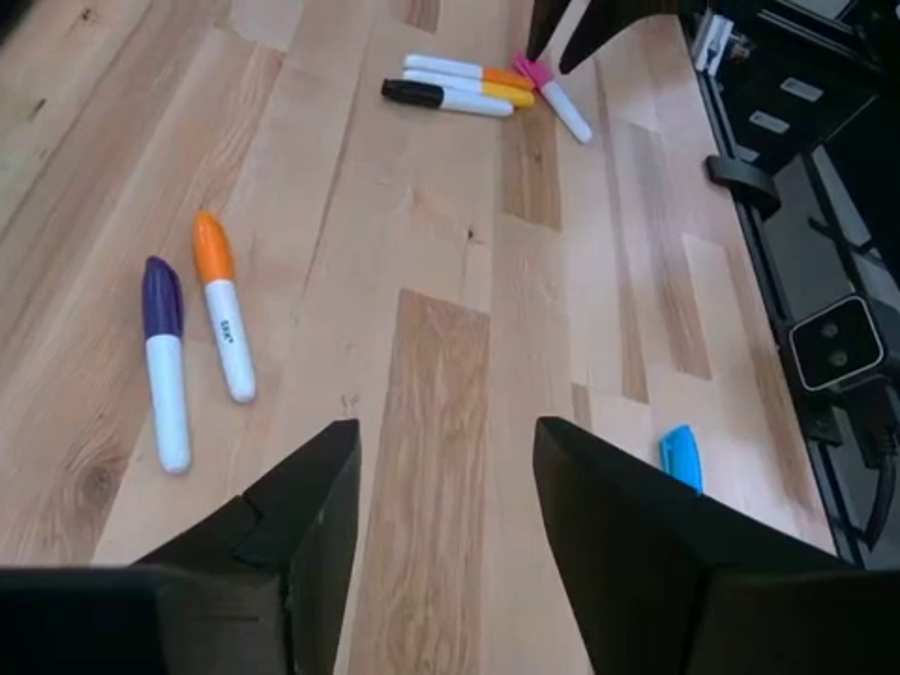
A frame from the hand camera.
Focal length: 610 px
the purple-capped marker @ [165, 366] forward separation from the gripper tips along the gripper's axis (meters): 0.108
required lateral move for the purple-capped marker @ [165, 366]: left
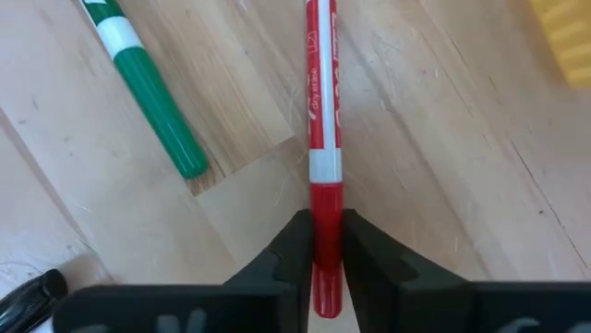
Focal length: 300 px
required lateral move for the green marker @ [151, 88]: left
